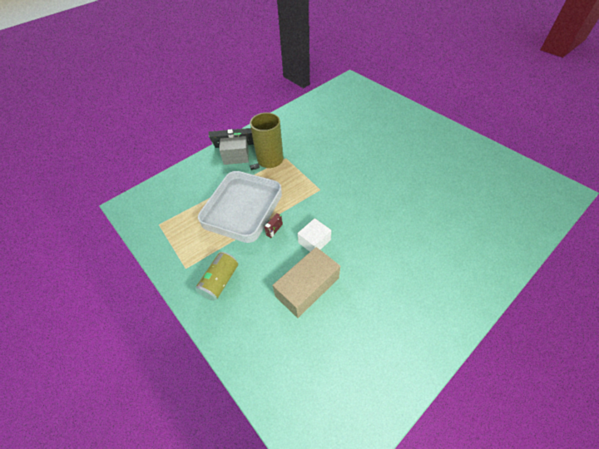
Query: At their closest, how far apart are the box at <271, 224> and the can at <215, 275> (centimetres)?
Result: 13 cm
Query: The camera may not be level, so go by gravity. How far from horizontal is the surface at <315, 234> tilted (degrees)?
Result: 0°
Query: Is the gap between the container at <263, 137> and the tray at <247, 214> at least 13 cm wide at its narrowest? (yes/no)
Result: no
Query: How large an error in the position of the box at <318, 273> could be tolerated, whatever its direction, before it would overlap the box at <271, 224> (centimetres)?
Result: 15 cm
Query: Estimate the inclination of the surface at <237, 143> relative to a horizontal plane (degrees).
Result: 0°
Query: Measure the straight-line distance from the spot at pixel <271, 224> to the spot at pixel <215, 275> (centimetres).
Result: 23 cm
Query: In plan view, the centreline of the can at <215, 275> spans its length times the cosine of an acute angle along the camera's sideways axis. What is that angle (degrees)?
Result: 66°
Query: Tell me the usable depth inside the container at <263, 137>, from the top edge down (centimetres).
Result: 16 cm
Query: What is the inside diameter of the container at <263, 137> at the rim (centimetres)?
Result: 9 cm
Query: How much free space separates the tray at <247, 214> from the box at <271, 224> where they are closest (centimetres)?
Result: 2 cm
